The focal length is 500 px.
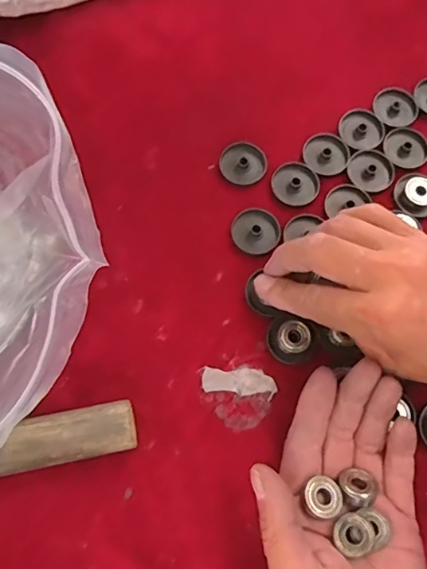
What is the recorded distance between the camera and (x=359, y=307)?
0.861 ft

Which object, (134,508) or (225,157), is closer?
(134,508)

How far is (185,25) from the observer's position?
0.40 meters

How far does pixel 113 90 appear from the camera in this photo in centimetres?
38.6

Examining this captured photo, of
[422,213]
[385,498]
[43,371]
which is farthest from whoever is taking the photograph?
[422,213]

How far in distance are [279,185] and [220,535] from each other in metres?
0.23

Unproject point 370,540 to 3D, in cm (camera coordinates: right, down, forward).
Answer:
(8.1, 13.3, 25.7)

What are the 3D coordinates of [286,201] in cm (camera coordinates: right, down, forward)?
(5.1, -5.8, 35.4)

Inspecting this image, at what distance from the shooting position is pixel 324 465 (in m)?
0.28

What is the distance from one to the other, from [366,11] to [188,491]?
0.39m

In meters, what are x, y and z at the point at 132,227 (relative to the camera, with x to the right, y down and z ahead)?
(-0.056, -0.039, 0.351)

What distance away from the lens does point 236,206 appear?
35.6 centimetres

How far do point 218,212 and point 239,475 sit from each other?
0.17 meters

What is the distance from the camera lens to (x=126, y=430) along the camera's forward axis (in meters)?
0.28

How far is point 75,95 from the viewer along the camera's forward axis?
37.8 centimetres

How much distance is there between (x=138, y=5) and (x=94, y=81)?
78 mm

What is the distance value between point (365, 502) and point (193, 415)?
0.11 metres

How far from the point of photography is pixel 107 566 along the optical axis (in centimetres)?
28.6

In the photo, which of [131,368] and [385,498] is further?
[131,368]

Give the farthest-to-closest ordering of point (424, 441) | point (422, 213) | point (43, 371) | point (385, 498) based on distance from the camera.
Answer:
1. point (422, 213)
2. point (424, 441)
3. point (385, 498)
4. point (43, 371)

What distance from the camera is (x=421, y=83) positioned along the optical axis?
0.39 meters

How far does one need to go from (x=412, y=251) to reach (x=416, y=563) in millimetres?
168

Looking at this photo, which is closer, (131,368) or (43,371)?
(43,371)
